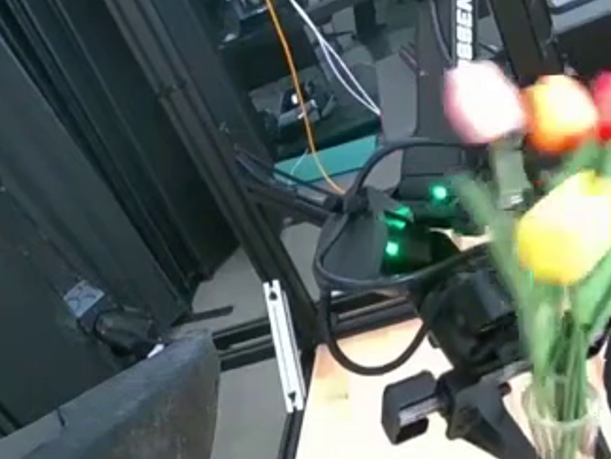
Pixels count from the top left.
<question>Tell me if the spot at 81,243 is nearer to the camera than 500 centimetres.</question>
<answer>Yes.</answer>
<question>Tell me if the spot at 297,157 is nearer to the camera than 200 centimetres.</question>
<answer>No.</answer>
<question>Tell me if the spot at 314,379 is nearer to the camera than 130 centimetres.</question>
<answer>Yes.</answer>
<question>Tell me if the spot at 307,365 is nearer to the camera than 40 centimetres.</question>
<answer>No.</answer>
<question>Tell me if the spot at 119,79 is nearer to the camera than 200 centimetres.</question>
<answer>No.</answer>
<question>Tell me if the spot at 130,444 is nearer to the camera than 4.2 centimetres.</question>
<answer>No.</answer>
